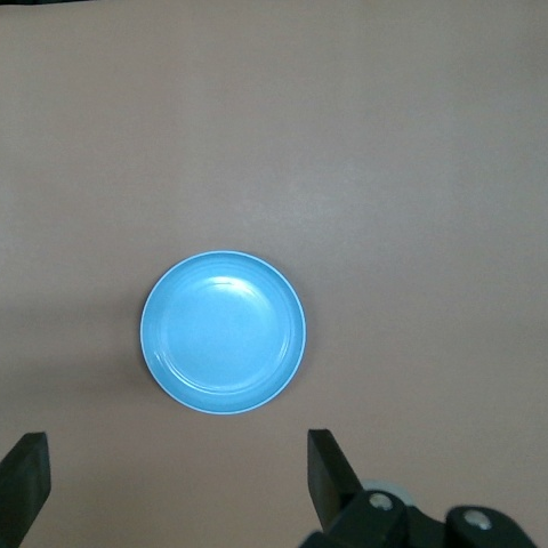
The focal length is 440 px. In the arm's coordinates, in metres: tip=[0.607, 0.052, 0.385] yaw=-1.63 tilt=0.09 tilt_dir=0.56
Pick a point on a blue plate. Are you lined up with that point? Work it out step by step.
Blue plate: pixel (223, 322)
Going straight down, the gripper lands at: (214, 311)
Gap right in the picture ≈ 0.011 m
Gap up in the picture ≈ -0.012 m
Picture right, in the arm's axes = (cos(yaw), sin(yaw)) = (cos(-1.63), sin(-1.63)) = (-0.059, -0.998)
Picture up, in the arm's axes = (-sin(yaw), cos(yaw)) = (0.998, -0.059)
Move = gap right · picture right + gap up · picture up = 0.011 · (-0.059, -0.998) + (-0.012) · (0.998, -0.059) = (-0.013, -0.010) m
Target = tip + move = (0.607, 0.052) + (-0.013, -0.010) = (0.594, 0.042) m
Distance to move = √((-0.013)² + (-0.010)²) = 0.016 m
Lined up (within 0.02 m)? 0.016 < 0.02, so yes
